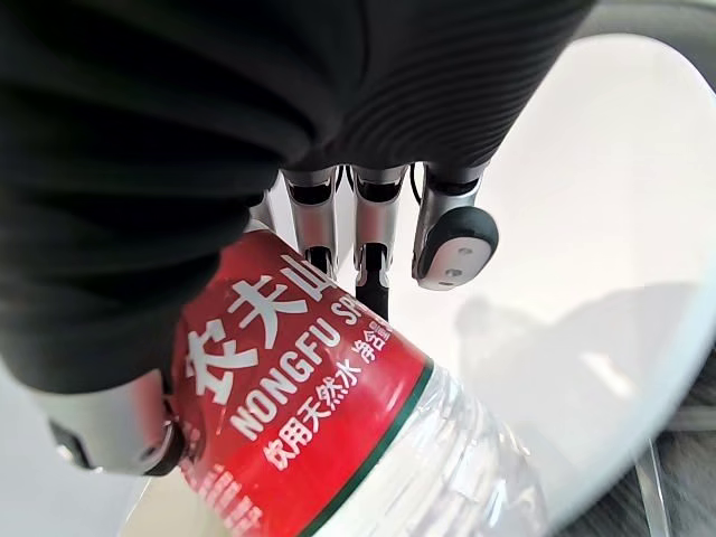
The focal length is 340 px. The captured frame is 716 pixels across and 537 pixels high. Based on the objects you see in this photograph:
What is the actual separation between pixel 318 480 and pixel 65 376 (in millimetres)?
52

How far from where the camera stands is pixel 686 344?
6.02 inches

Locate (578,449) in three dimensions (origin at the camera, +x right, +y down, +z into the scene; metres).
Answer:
(0.110, 0.079, 0.160)

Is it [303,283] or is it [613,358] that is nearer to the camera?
[303,283]

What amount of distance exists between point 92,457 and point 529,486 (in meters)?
0.101

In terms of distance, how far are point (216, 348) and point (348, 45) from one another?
0.229 feet

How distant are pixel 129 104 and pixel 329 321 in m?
0.063

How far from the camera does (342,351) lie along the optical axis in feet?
0.282

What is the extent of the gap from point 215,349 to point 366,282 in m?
0.076

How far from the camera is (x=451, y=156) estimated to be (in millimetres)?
78

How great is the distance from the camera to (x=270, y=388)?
0.080m

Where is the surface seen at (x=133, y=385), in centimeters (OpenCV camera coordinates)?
(-4.1, 2.0, 6.5)

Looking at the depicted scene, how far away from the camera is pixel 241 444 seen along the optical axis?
0.078 meters

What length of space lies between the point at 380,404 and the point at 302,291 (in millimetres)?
36

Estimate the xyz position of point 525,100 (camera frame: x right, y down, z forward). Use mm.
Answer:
(34, -35, 65)

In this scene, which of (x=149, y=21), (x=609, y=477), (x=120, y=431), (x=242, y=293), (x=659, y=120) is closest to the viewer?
(x=149, y=21)

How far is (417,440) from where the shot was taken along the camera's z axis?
0.078 metres

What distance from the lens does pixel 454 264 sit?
11.2cm

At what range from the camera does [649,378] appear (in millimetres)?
154

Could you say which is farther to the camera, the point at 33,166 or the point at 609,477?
the point at 609,477

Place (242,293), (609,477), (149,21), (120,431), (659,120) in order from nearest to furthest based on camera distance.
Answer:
(149,21), (120,431), (242,293), (609,477), (659,120)

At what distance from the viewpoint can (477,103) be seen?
0.062 m
